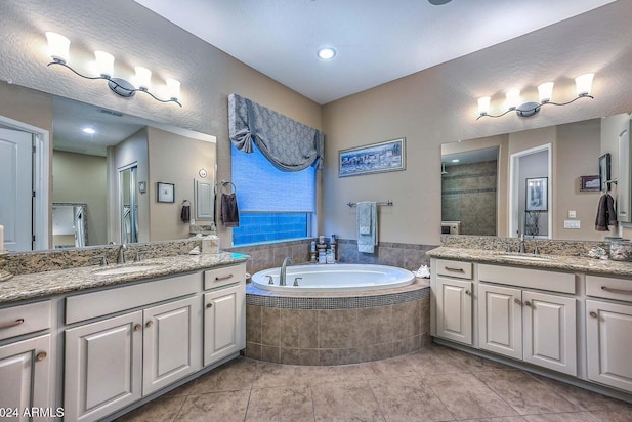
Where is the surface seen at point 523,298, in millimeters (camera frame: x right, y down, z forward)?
(1564, 661, 1948)

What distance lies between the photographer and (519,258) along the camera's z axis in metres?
2.07

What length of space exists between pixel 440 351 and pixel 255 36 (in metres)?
3.30

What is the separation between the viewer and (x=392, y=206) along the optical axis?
10.4 feet

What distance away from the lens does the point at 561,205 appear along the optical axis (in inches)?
87.3

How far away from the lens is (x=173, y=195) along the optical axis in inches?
88.6

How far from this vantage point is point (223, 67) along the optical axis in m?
2.68

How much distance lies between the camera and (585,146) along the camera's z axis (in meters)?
2.15

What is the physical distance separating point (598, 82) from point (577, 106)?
0.20m

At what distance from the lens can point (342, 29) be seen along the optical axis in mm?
2329

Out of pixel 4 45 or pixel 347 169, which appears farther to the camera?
pixel 347 169

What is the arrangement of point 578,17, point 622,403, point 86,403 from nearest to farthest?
point 86,403
point 622,403
point 578,17

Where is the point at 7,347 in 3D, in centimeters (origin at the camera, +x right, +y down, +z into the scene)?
(-133, 59, 113)

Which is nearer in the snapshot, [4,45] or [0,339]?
[0,339]

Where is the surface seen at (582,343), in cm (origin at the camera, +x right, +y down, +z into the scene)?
(181, 90, 175)

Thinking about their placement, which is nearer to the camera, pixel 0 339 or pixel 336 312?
pixel 0 339

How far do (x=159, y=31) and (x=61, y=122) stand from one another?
3.58ft

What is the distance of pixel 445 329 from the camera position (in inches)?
91.2

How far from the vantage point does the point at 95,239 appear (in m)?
1.86

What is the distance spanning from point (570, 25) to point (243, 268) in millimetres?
3419

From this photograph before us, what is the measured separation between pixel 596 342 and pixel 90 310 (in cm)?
306

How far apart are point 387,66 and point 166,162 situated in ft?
8.13

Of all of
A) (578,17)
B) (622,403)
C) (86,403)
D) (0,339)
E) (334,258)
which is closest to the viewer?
(0,339)
